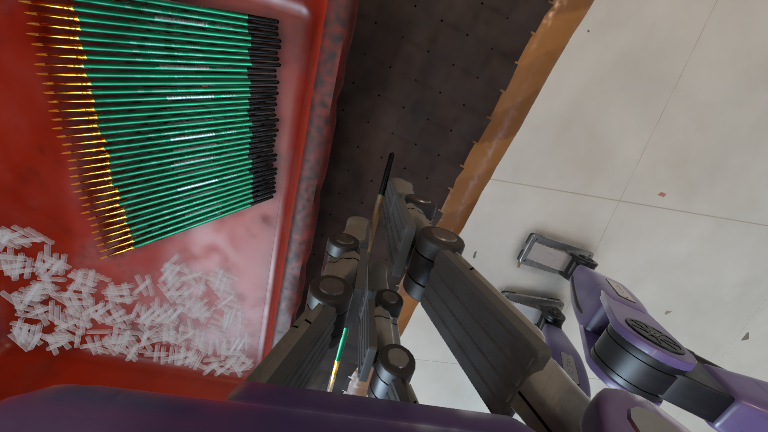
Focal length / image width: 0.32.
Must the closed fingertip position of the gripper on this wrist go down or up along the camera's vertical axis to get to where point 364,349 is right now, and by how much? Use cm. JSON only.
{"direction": "down", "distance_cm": 3.8}

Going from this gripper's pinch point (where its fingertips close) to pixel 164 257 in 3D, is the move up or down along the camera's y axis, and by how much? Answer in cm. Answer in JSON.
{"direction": "down", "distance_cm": 2.4}

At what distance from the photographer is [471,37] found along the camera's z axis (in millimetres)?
225

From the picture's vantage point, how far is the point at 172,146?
0.774ft

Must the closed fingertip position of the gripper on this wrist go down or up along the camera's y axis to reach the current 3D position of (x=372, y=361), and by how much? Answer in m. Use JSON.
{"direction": "down", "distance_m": 0.041}

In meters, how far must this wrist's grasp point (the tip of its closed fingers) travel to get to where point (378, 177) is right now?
0.127

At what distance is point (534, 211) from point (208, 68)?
818mm

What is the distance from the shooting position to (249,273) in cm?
28.3

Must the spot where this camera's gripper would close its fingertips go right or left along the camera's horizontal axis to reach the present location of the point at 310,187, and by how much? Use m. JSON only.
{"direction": "left", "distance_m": 0.042}

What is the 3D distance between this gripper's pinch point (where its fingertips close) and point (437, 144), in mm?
147

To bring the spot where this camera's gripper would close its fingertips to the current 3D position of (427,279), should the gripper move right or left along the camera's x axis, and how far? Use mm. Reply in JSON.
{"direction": "right", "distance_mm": 21}

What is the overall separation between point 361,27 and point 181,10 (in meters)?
0.138

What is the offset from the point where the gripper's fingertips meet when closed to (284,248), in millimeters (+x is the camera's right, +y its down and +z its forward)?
(-78, 10, 89)

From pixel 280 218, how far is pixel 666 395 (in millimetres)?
546

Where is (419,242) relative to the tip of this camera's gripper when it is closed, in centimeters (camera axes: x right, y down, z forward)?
(1.9, -1.0, -6.1)

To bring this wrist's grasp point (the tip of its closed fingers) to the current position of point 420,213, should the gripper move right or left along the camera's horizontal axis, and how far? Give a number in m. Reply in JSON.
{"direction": "right", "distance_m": 0.022}

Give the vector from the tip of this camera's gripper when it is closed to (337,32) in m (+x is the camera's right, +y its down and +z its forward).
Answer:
(-0.019, -0.123, 0.010)

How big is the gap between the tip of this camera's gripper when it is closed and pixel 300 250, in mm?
76

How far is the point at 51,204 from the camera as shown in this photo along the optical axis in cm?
25.4

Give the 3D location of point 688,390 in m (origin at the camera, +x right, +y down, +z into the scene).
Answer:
(0.398, 0.228, 0.356)
